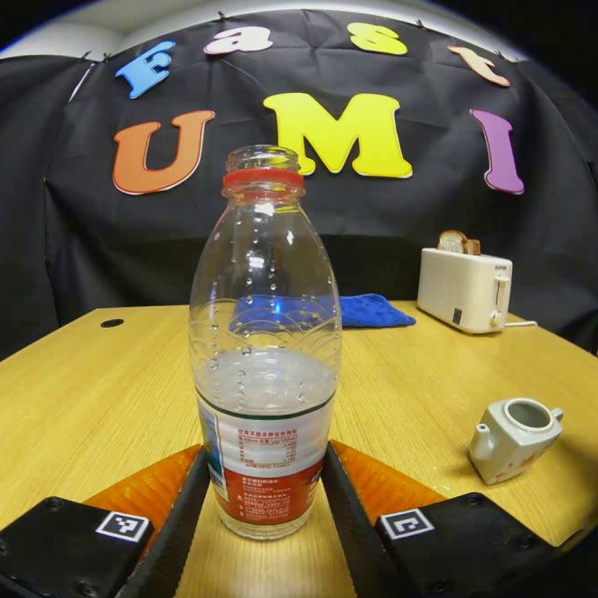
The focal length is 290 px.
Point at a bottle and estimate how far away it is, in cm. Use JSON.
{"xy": [265, 292], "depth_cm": 9.1}
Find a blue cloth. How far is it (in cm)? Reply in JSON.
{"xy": [369, 313], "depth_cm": 49.6}
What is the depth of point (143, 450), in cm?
20.7
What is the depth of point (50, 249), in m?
0.598
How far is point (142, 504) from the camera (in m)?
0.083
